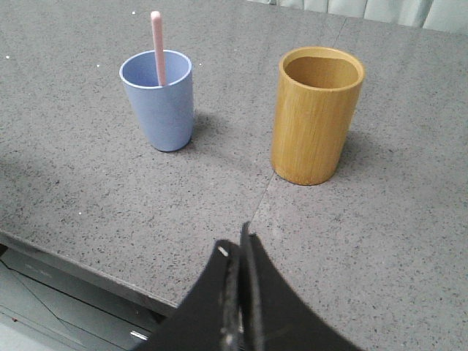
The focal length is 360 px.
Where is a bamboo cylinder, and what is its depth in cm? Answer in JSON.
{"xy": [320, 80], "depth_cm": 39.6}
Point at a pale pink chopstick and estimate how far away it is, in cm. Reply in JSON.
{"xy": [156, 21], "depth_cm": 28.3}
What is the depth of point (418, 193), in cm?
40.8
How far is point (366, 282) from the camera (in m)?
0.34
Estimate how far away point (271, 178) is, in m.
0.43
